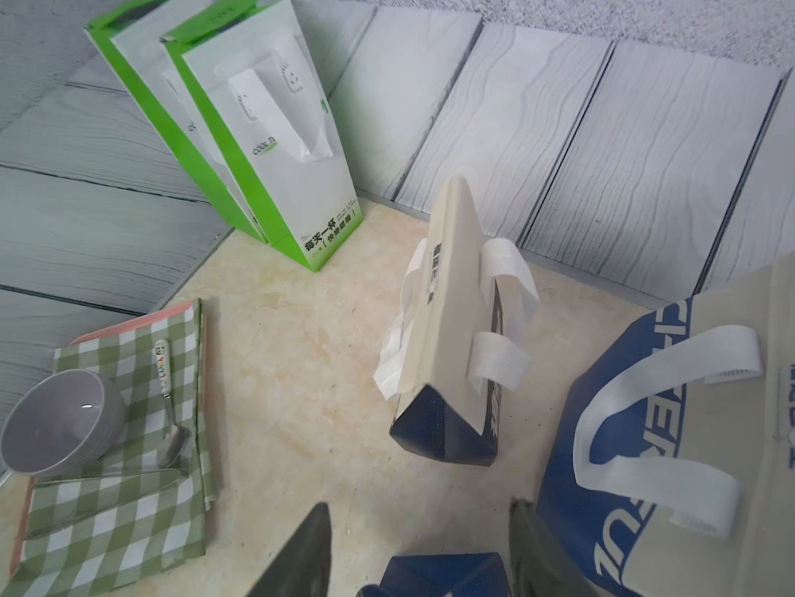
Which do the jaws come closer to, the white handle at (718, 355) or the spoon at (168, 450)?
The white handle.
Which direction and how far sideways to align the fingertips with the takeout bag at (453, 353) (mm)?
Right by 14 mm.
please estimate depth for the takeout bag at (453, 353)
I need it in mm.
About 171 mm.
